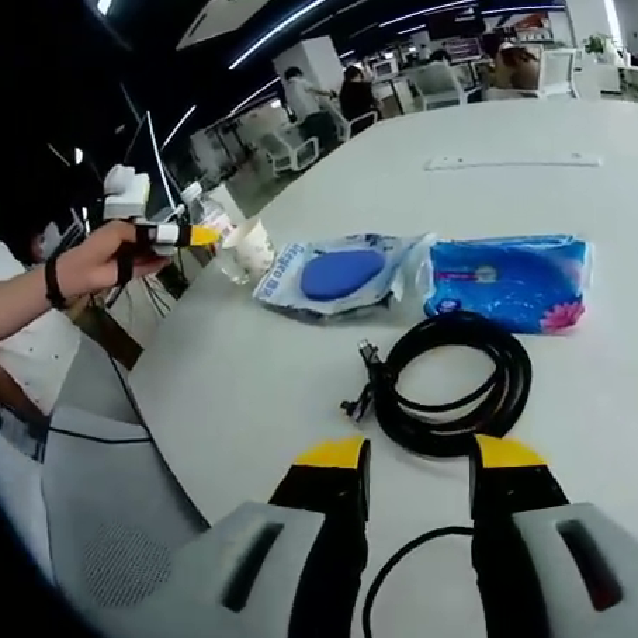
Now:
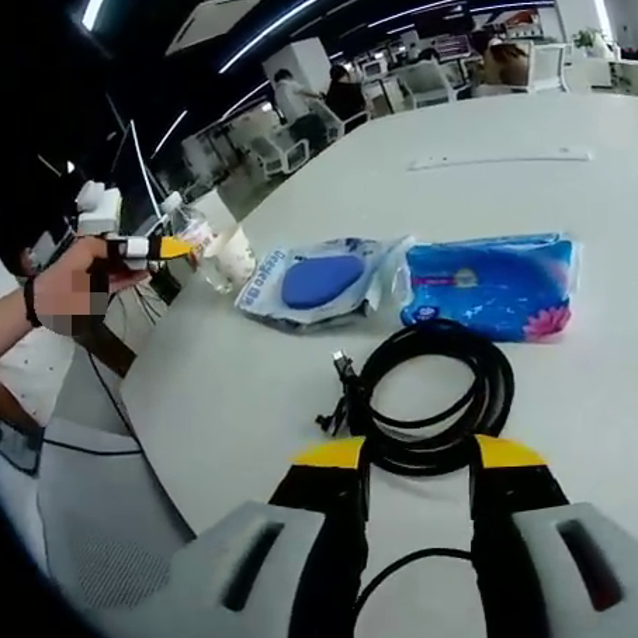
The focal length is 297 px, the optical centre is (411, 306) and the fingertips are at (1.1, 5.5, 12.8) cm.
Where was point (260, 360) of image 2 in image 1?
[280, 350]
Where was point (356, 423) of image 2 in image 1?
[382, 407]
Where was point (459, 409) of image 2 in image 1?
[480, 395]
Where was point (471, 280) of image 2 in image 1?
[490, 276]
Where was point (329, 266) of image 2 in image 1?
[349, 260]
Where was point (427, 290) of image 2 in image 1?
[449, 284]
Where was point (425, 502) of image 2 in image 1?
[445, 481]
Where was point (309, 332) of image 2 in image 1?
[332, 322]
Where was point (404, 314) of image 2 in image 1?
[427, 305]
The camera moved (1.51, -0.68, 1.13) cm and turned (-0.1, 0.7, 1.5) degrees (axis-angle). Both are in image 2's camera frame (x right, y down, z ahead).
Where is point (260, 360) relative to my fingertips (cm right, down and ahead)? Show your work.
Match in image 1: (280, 350)
Lens distortion: too large to triangulate
Depth by eye ~ 26.5 cm
Right of the camera ~ -15.0 cm
Down from the camera ~ 5.4 cm
From the fingertips = (right, down, depth) - fingertips = (-15.0, 5.4, 26.5) - (1.1, 5.5, 12.8) = (-16.1, -0.1, 13.7) cm
If I closed now, would that point be between the fingertips? no
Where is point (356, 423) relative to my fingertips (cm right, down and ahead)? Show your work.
Match in image 1: (382, 407)
Lens distortion: too large to triangulate
Depth by eye ~ 17.8 cm
Right of the camera ~ -3.6 cm
Down from the camera ~ 7.5 cm
From the fingertips = (right, down, depth) - fingertips = (-3.6, 7.5, 17.8) - (1.1, 5.5, 12.8) = (-4.7, 2.0, 5.0) cm
If I closed now, would that point be between the fingertips? no
